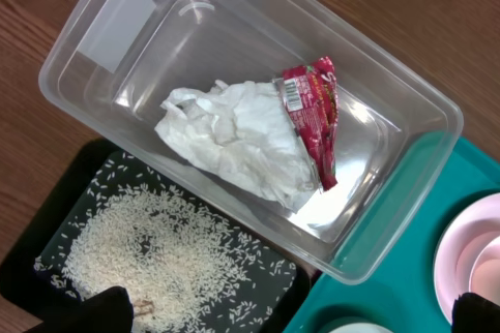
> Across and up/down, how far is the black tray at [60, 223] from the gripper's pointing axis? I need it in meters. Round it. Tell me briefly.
You'd move 0.25 m to the left and 0.12 m down.
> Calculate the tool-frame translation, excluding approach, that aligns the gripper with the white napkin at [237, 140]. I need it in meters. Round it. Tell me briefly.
Move 0.06 m to the left and 0.04 m down.
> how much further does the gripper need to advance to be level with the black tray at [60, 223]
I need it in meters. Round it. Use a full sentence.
The along-axis distance from the fingertips to the black tray at [60, 223] works out to 0.24 m.
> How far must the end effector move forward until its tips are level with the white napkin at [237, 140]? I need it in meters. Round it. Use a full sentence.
The along-axis distance from the fingertips to the white napkin at [237, 140] works out to 0.26 m.
